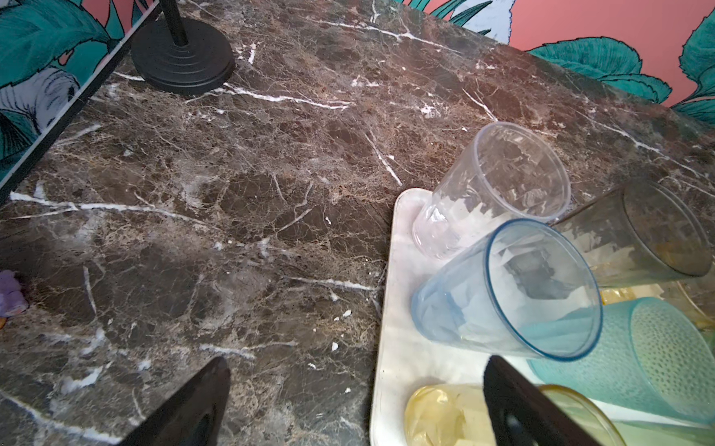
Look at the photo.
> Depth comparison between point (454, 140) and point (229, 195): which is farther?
Point (454, 140).
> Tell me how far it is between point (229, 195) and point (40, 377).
19.2 cm.
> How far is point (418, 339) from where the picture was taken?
28.4 cm.
